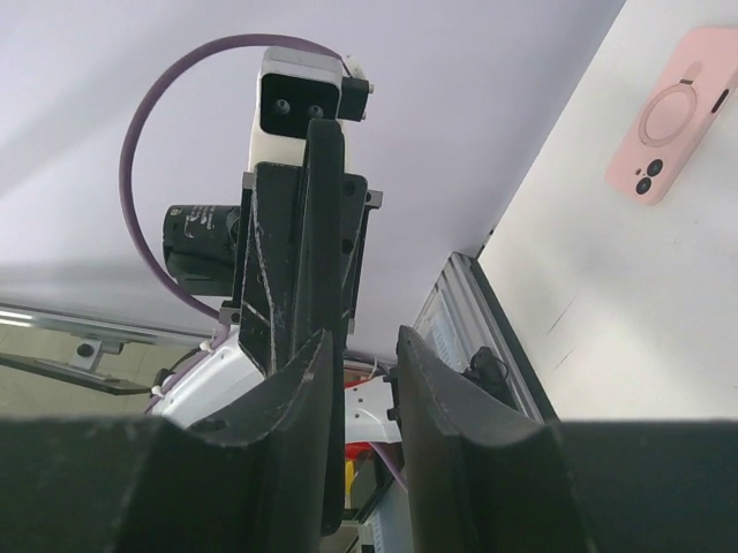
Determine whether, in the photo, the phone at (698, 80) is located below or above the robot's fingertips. above
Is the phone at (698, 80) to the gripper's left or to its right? right
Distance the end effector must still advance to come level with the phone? 29.9 centimeters
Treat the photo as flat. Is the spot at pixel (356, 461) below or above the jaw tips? below
